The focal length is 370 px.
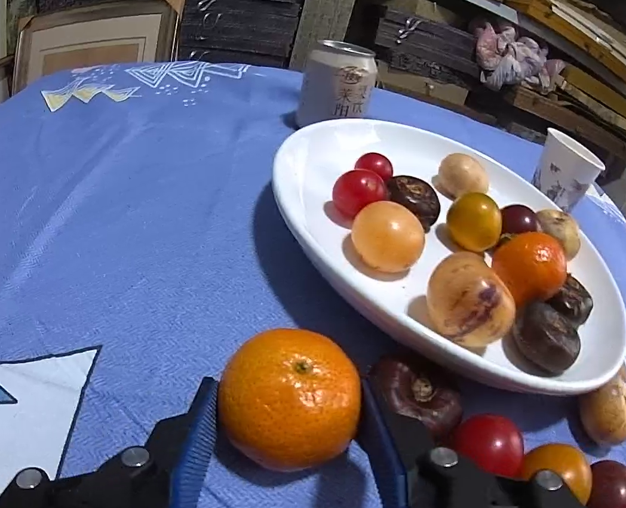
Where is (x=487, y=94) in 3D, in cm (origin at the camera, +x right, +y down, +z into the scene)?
(65.2, -61.0, 117.6)

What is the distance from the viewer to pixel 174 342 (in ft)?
0.468

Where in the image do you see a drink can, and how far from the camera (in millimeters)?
[338,82], 291 millimeters

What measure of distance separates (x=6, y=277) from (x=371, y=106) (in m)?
0.416

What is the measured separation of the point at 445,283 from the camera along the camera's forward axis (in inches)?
5.74

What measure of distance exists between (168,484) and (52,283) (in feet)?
0.447

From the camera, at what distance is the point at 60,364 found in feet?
0.397

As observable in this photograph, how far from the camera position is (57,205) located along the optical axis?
0.194m

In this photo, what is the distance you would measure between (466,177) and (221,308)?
0.689ft

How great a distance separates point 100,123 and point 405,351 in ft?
1.057

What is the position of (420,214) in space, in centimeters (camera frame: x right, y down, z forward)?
(6.5, -2.5, 21.8)

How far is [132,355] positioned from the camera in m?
0.133

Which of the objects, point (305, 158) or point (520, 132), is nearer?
point (305, 158)

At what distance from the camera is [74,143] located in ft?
0.836

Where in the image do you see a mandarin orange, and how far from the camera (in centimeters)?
(291,397), 9.5 centimeters

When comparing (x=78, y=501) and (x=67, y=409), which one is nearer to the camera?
(x=78, y=501)

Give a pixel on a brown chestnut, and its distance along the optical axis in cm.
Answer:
[416,391], 12.6 cm

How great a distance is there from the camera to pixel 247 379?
3.90 inches

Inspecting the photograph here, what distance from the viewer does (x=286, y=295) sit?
0.575 feet

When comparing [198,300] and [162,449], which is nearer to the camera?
[162,449]
